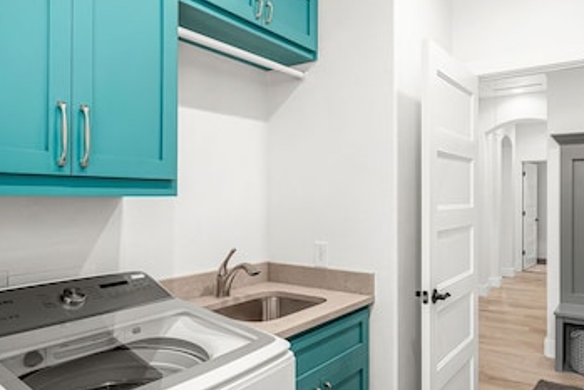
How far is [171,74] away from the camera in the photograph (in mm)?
1587

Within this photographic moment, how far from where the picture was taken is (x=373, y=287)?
2.14 metres

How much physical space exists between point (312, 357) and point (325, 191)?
852mm

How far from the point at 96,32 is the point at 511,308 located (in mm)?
5590

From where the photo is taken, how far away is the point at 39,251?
1577mm

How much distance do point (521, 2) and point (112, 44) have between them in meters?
2.18

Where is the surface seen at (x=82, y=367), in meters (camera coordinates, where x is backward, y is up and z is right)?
(-1.17, -0.45, -0.54)

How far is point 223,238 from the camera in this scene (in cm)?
228

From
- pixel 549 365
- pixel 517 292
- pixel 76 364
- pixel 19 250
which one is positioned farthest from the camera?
pixel 517 292

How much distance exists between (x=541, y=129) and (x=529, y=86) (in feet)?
9.13

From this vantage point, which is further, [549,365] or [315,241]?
[549,365]

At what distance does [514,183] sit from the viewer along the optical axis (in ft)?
26.3

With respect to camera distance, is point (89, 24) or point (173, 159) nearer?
point (89, 24)

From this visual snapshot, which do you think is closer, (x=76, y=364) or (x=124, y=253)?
(x=76, y=364)

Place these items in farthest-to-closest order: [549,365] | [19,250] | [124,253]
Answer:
[549,365]
[124,253]
[19,250]

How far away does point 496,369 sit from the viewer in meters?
3.66

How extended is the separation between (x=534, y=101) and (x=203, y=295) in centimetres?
565

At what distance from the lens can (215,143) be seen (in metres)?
2.25

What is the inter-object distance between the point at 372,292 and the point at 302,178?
679 millimetres

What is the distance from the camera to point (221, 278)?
2127 mm

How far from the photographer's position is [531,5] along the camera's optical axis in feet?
8.14

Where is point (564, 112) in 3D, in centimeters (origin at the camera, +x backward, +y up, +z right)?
(-389, 69, 229)

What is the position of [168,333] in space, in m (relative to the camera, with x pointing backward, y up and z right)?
(-1.36, -0.42, -0.37)
